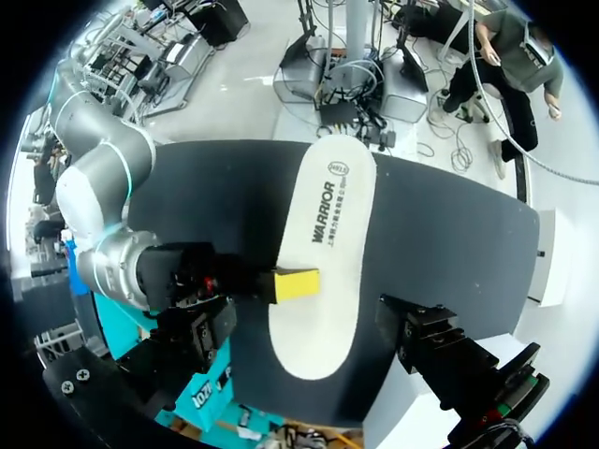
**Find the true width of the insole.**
about 70 mm

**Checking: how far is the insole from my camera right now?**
about 164 mm

